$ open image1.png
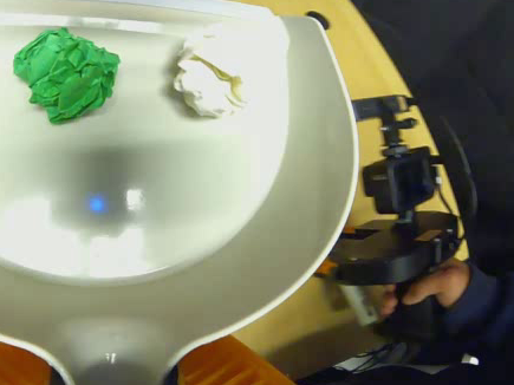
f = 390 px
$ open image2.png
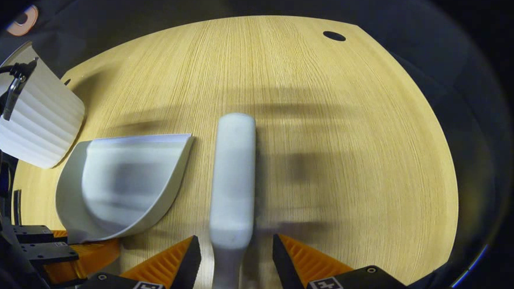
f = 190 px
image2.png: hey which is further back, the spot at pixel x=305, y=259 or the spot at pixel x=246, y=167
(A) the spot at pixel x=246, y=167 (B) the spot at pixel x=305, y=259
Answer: (A) the spot at pixel x=246, y=167
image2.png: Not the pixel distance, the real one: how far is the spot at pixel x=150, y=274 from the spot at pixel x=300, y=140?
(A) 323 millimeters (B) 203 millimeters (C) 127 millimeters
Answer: (B) 203 millimeters
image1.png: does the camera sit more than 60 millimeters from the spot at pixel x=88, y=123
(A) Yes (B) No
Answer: (A) Yes
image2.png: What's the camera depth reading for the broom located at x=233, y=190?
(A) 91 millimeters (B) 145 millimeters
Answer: (B) 145 millimeters
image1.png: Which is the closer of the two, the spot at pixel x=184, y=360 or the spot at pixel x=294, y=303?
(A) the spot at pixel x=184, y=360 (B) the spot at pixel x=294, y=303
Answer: (A) the spot at pixel x=184, y=360
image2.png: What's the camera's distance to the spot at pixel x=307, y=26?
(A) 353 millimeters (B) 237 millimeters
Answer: (A) 353 millimeters
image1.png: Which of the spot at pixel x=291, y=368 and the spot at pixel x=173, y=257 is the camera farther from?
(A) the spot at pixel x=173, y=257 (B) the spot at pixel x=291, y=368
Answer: (B) the spot at pixel x=291, y=368
